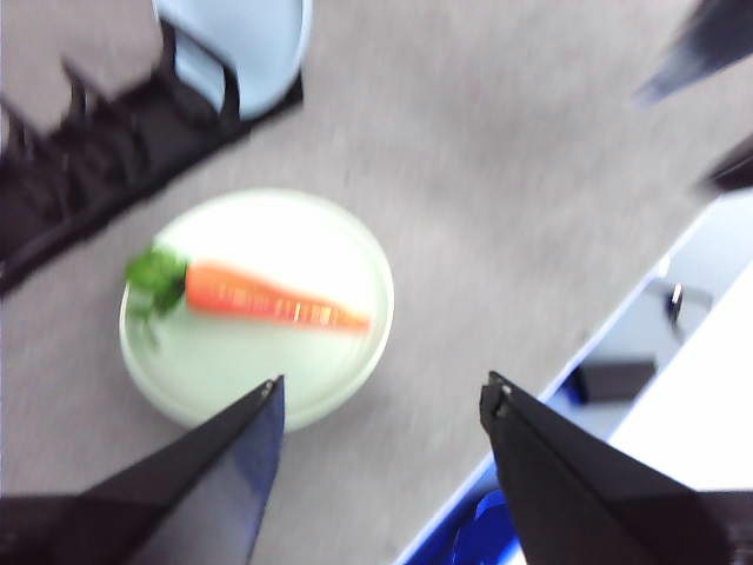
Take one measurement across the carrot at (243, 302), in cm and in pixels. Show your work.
True size ≈ 17.7 cm
Edges: (126, 273), (360, 331)
Size in pixels = √((360 − 126)² + (331 − 273)²) = 241 px
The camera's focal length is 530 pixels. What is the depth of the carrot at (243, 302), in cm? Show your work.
Depth = focal length × true size ÷ size in pixels = 530 × 17.7 ÷ 241 = 38.9 cm
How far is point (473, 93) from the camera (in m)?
0.555
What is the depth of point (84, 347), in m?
0.404
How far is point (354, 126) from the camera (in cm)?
52.5
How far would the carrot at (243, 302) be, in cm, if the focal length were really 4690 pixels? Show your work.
Depth = focal length × true size ÷ size in pixels = 4690 × 17.7 ÷ 241 = 344.5 cm
